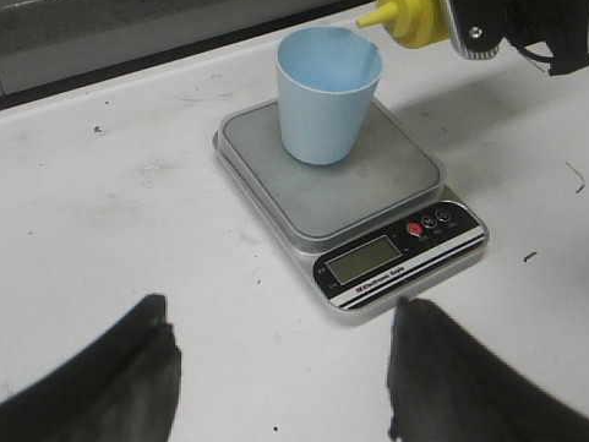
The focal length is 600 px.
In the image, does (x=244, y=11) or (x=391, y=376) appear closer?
(x=391, y=376)

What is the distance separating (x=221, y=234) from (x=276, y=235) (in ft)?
0.150

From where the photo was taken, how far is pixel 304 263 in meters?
0.425

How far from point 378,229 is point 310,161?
0.240 feet

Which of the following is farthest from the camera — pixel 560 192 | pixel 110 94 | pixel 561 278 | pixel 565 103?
pixel 565 103

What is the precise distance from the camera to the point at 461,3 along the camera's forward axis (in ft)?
1.099

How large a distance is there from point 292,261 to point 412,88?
9.66 inches

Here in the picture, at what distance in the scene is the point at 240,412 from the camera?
37.6cm

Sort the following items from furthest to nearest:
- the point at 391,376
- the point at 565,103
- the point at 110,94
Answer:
the point at 565,103 → the point at 110,94 → the point at 391,376

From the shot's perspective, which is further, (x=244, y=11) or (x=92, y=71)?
(x=244, y=11)

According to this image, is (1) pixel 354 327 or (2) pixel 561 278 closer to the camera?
(1) pixel 354 327

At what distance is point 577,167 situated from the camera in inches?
21.17

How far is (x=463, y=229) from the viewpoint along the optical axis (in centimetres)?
45.5

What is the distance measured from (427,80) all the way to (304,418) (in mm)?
370

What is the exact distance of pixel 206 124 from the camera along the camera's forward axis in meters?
0.536

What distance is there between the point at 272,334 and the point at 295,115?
0.499ft

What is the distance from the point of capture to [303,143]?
1.447ft

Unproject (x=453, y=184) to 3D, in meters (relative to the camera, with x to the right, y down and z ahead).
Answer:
(0.136, -0.031, 0.513)

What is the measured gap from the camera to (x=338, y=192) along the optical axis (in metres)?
0.447

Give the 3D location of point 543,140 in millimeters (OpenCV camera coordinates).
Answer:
(230, -75, 558)

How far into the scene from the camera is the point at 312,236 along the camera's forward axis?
421 mm

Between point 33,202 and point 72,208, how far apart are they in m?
0.031

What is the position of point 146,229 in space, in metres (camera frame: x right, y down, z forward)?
(-0.113, 0.006, 0.458)
